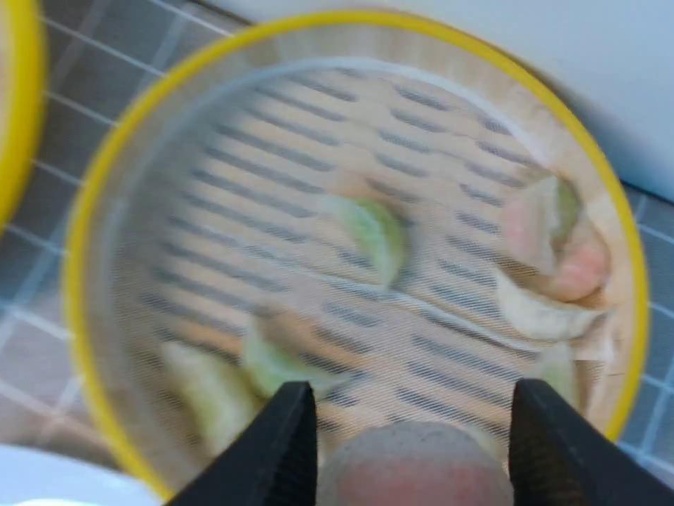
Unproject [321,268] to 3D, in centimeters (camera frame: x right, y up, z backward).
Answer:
(-0.8, -0.8, -32.8)

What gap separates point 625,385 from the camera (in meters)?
0.287

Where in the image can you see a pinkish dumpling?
(413,464)

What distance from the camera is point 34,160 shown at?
36.1 cm

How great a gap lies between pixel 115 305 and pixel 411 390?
0.155m

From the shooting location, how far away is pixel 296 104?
1.117ft

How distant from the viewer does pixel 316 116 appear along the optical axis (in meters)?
0.340

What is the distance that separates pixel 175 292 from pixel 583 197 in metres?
0.212

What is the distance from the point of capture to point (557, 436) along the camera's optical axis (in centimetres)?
9.0

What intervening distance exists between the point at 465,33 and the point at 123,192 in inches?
7.42

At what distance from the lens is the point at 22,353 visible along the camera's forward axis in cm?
34.1

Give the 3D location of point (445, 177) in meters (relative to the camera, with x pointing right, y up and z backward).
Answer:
(0.057, 0.040, -0.333)

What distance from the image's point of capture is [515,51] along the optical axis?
1.004ft

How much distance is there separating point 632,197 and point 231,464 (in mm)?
338

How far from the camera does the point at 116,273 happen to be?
0.334 metres
